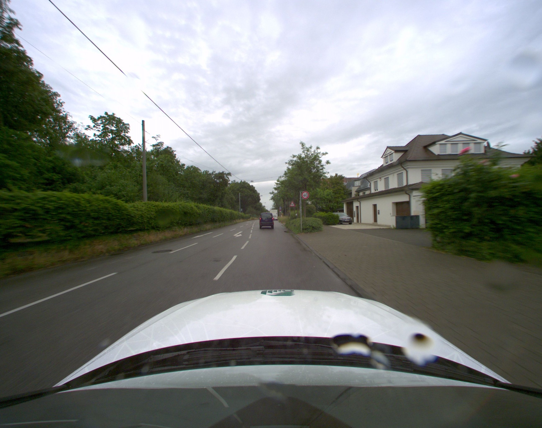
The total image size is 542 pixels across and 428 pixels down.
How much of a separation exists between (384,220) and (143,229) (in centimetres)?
2188

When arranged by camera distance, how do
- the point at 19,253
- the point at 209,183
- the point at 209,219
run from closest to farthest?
the point at 19,253 < the point at 209,219 < the point at 209,183

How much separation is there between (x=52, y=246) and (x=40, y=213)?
4.31 ft

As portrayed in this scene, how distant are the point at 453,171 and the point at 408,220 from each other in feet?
39.5

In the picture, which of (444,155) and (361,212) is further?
(361,212)

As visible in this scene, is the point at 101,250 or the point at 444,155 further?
the point at 444,155

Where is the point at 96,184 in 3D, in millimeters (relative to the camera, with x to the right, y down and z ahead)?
(-15140, -2355, 17179)

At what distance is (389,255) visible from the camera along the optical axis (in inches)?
250

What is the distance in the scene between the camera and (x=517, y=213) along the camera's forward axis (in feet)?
19.2

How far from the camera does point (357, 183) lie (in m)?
41.0

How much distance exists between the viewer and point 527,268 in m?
4.68

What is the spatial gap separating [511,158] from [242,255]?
89.0 ft

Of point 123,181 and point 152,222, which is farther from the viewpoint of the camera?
point 123,181

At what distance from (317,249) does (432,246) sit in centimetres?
411

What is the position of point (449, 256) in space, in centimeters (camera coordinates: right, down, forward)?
(516, 127, 601)

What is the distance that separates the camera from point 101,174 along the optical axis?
66.6 feet

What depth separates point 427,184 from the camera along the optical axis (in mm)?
7232

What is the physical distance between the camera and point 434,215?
23.7ft

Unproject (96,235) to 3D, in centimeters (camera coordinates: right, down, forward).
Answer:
(-835, 105, 948)

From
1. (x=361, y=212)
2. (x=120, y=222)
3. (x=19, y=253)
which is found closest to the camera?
(x=19, y=253)

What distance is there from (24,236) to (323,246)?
10.5 m

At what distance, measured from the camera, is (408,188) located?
17.0 meters

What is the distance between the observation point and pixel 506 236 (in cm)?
586
